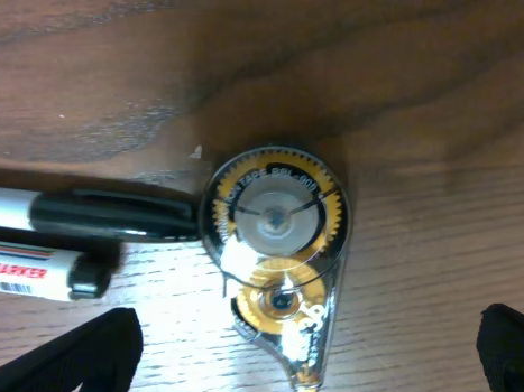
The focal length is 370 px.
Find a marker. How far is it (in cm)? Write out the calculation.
Location: (82, 213)
Opposite edges: (71, 234), (75, 191)
Apparent size = √((75 - 71)² + (234 - 191)²) = 43 px
Physical size ≈ 1.4 cm
Distance = focal length × physical size / apparent size = 370 × 1.4 / 43 = 12.0 cm
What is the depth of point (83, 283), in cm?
11.3
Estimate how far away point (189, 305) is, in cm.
13.2
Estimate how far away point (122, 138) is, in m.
0.115
